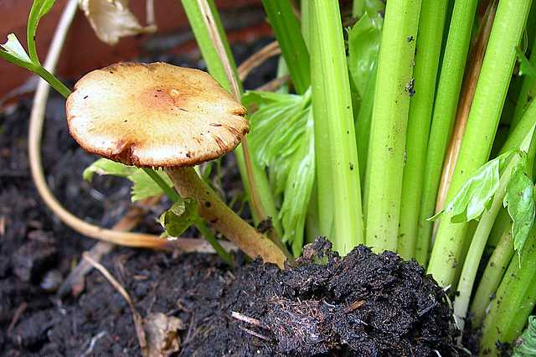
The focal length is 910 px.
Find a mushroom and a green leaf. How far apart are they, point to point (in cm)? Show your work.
Mushroom: at (166, 133), depth ≈ 27.8 cm
Green leaf: at (285, 154), depth ≈ 36.1 cm
Offset across the image ≈ 3.8 cm
Depth offset = 36.1 - 27.8 = 8.3 cm
Distance = √(offset across the image² + depth offset²) = √(3.8² + 8.3²) = 9.1 cm
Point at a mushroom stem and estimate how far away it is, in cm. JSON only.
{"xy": [224, 216], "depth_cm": 33.5}
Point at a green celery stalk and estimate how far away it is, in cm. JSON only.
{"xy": [492, 277], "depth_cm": 33.5}
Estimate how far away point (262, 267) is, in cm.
34.1
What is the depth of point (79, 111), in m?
0.287
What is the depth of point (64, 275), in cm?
43.0
